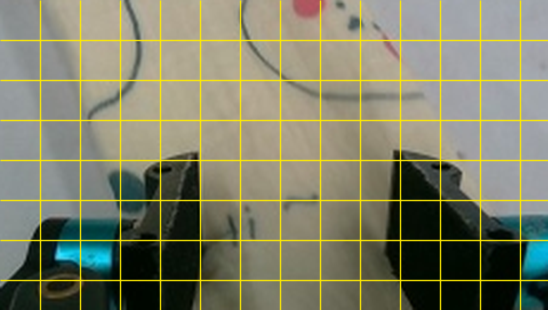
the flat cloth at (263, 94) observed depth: 11.7 centimeters
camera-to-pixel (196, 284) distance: 9.1 centimeters
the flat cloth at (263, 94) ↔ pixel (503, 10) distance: 7.6 centimeters
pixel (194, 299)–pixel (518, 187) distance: 7.9 centimeters
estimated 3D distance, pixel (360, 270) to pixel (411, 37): 7.3 centimeters
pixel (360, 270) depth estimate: 9.6 centimeters
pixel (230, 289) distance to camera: 9.5 centimeters
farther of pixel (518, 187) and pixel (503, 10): Pixel (503, 10)
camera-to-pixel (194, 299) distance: 9.4 centimeters
